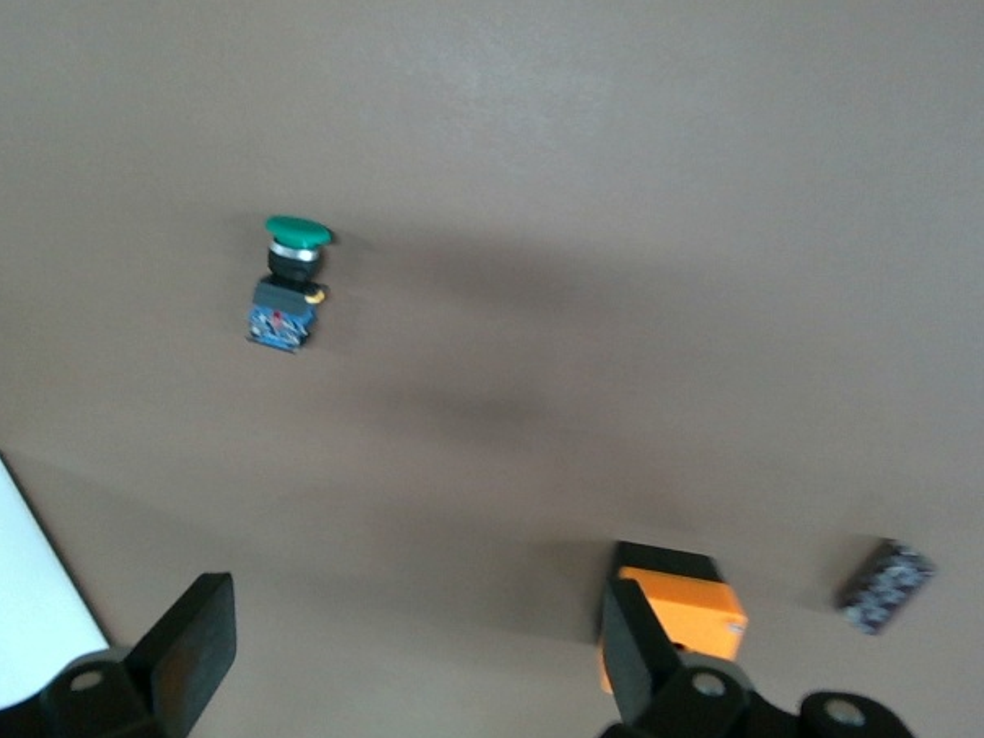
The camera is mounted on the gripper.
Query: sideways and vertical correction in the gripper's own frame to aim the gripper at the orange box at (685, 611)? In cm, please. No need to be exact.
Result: 15 right, 12 down
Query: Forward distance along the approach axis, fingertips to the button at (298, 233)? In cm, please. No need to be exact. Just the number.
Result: 22
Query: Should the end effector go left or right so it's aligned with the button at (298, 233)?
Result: left
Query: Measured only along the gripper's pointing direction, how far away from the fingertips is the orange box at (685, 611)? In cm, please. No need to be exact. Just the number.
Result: 21
